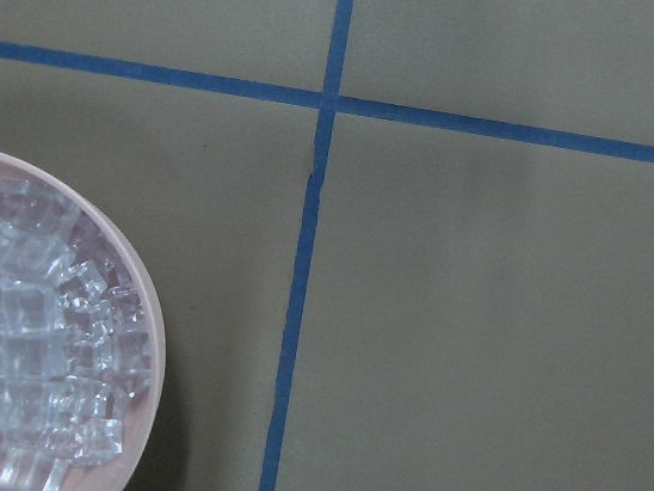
The picture puts the spot at pixel (578, 219) at a depth of 34.5 cm.
The Euclidean distance from the spot at pixel (310, 194) to the spot at pixel (578, 219) measures 16.9 cm.
The estimated depth of the spot at pixel (384, 44) from the camera is 34.2 cm.
Between the spot at pixel (384, 44) and the spot at pixel (122, 56), the distance is 16.2 cm.
